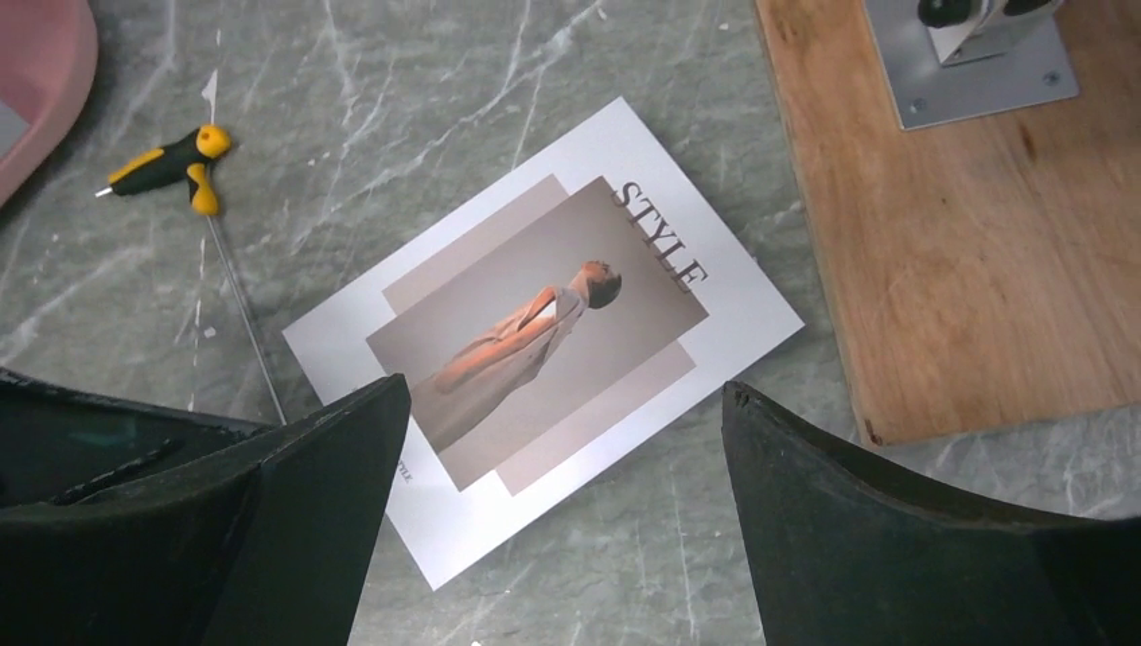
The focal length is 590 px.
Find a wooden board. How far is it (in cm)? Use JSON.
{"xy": [976, 214], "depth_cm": 32.0}
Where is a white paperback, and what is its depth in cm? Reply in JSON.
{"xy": [572, 310], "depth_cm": 29.5}
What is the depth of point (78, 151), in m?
0.381
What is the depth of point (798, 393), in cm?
32.3
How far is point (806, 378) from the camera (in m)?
0.324
